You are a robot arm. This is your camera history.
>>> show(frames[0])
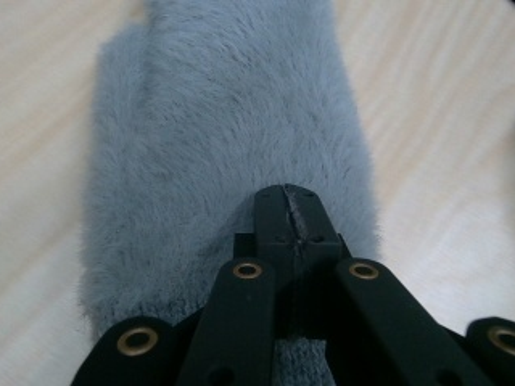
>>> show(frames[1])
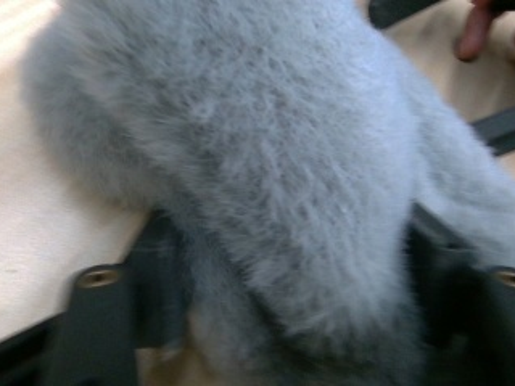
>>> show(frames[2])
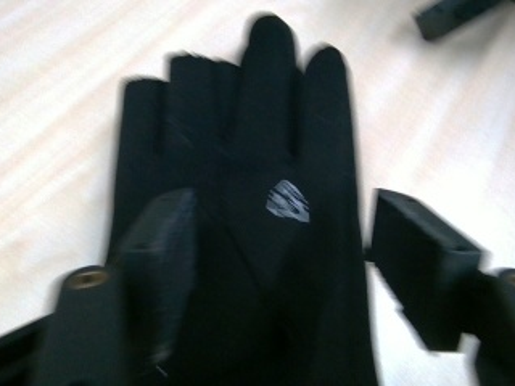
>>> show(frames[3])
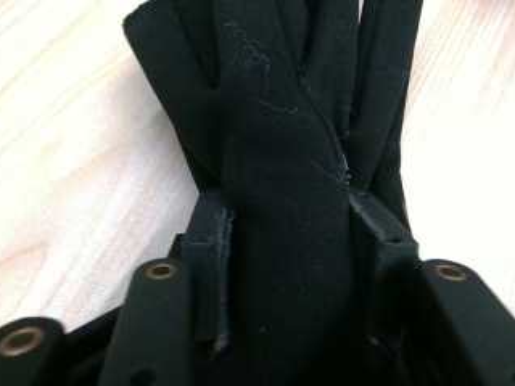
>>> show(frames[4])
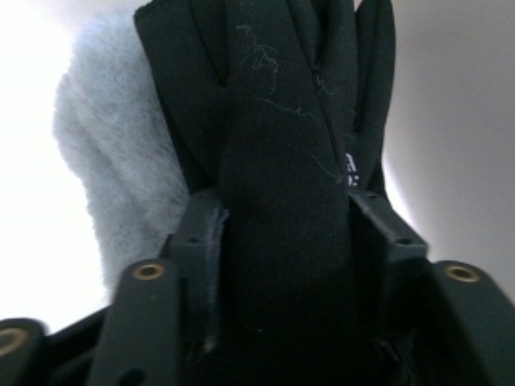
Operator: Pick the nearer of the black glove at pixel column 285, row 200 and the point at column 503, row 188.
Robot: The black glove at pixel column 285, row 200.
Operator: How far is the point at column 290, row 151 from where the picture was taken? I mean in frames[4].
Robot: Around 8.9 cm.
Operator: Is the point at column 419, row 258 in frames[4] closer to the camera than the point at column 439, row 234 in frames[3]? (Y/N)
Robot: Y.
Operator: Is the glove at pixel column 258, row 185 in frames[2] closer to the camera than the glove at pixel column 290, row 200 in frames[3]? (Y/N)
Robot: N.
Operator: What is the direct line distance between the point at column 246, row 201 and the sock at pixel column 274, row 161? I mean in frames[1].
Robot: Around 1.0 cm.
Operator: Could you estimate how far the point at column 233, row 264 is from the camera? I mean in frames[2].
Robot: Around 13.1 cm.
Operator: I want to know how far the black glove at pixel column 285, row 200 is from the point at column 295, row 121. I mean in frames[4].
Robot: Around 2.1 cm.
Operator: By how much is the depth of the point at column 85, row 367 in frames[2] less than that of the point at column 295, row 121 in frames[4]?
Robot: 4.4 cm.
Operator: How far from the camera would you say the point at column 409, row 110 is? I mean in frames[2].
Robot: Around 18.4 cm.
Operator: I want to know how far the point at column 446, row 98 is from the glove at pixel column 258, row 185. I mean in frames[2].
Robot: Around 11.9 cm.
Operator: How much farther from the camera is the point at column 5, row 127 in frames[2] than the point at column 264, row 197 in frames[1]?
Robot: 8.8 cm.
